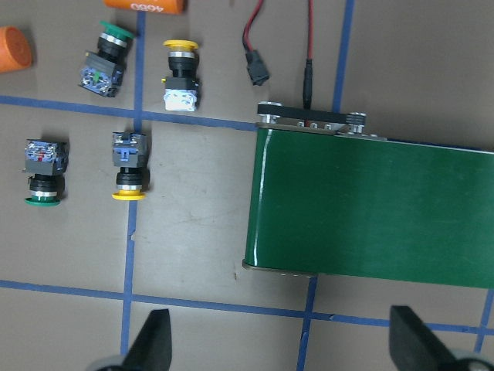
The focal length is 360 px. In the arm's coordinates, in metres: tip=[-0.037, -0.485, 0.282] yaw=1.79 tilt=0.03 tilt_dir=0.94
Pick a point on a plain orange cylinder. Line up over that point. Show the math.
Plain orange cylinder: pixel (16, 57)
Spot straight below the gripper: (257, 211)
Error right in the image ≈ -0.262 m
Error up in the image ≈ 0.173 m
Image right, in the arm's axes = (cos(yaw), sin(yaw)) = (cos(1.79), sin(1.79)) = (-0.217, 0.976)
Image up, in the arm's axes = (-sin(yaw), cos(yaw)) = (-0.976, -0.217)
Move = error right × image right + error up × image up = -0.262 × (-0.217, 0.976) + 0.173 × (-0.976, -0.217) = (-0.112, -0.293) m
New position = tip + move = (-0.037, -0.485) + (-0.112, -0.293) = (-0.149, -0.778) m
Distance to move = √((-0.112)² + (-0.293)²) = 0.314 m
Lined up before moving (within 0.02 m)? 0.314 ≥ 0.02, so no
